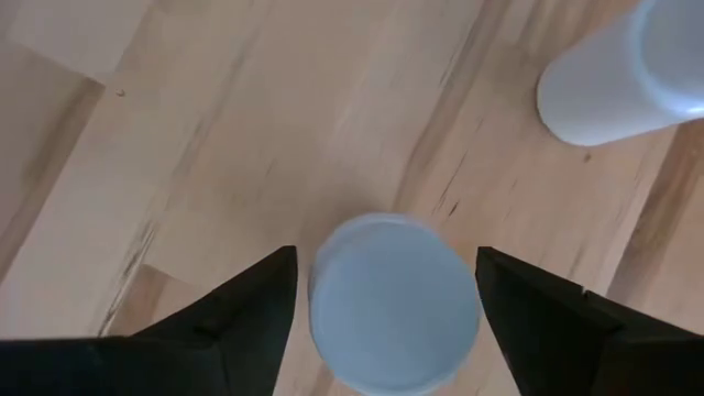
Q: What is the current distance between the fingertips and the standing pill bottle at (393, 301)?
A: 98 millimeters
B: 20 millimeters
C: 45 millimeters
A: B
